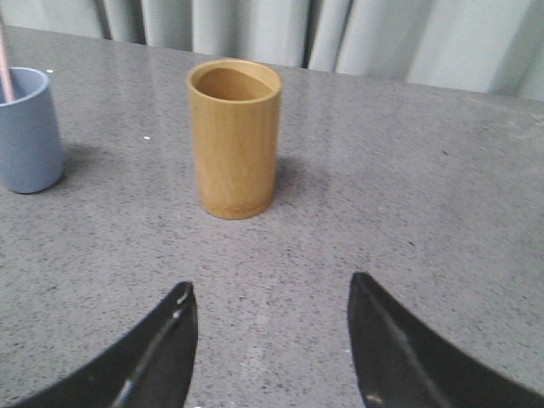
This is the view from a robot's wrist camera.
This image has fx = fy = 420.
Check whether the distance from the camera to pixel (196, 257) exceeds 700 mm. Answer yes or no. no
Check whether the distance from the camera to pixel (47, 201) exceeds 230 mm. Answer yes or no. yes
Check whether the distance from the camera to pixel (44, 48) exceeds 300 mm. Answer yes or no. yes
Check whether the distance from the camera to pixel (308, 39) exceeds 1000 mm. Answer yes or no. no
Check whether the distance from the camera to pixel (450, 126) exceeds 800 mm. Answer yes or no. no
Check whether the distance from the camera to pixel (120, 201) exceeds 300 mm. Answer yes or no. yes
